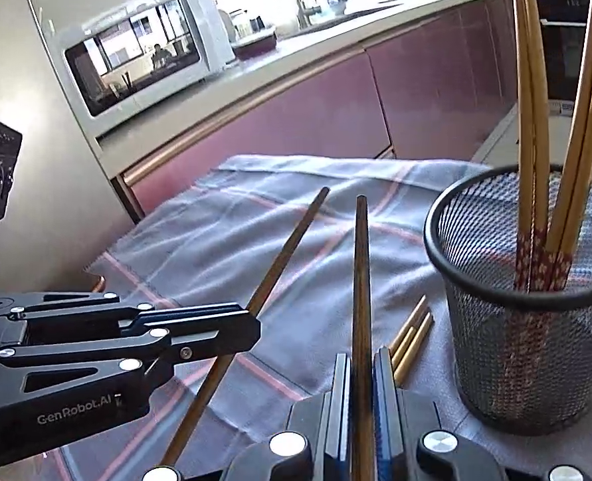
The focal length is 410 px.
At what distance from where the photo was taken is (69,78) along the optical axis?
69.9cm

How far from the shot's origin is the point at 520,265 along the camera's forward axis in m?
0.16

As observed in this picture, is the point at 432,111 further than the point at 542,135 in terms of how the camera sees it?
Yes

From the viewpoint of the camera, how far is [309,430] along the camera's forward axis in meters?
0.08

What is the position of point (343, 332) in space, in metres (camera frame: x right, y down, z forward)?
(0.029, 0.058, 0.252)

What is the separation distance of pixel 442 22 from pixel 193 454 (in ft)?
5.03

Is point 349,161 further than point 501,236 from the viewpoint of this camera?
Yes

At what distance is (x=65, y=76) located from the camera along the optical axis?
691 mm

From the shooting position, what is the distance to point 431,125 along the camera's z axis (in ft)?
4.37

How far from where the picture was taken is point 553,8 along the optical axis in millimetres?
1563

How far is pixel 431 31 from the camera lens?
4.061 feet

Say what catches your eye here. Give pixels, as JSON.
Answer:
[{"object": "black mesh metal cup", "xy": [539, 297]}]

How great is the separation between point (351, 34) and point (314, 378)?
37.32 inches

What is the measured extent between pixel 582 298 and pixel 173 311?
0.532ft

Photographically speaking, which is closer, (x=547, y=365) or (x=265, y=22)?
(x=547, y=365)

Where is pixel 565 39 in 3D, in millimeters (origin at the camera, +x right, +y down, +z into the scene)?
(1372, -1114, 1630)

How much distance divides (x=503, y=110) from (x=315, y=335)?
2111mm

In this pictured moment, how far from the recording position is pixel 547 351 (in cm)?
11.9
